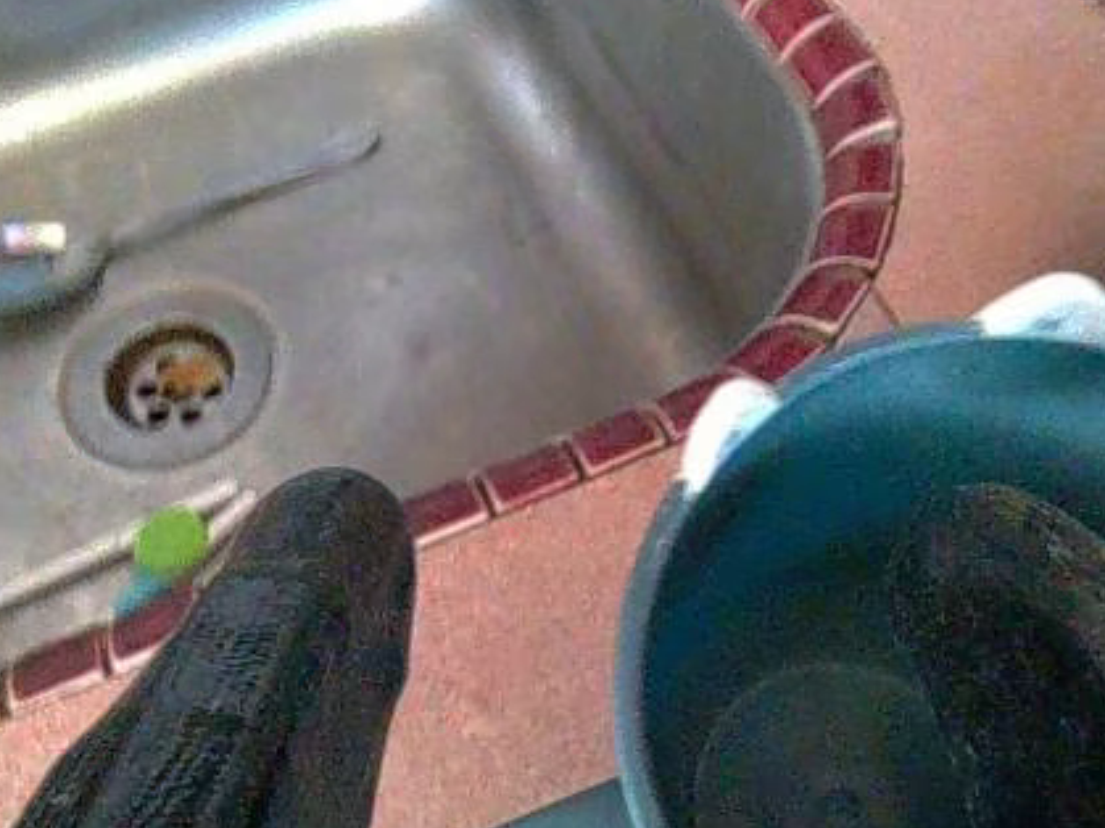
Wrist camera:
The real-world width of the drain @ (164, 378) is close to 82 mm.
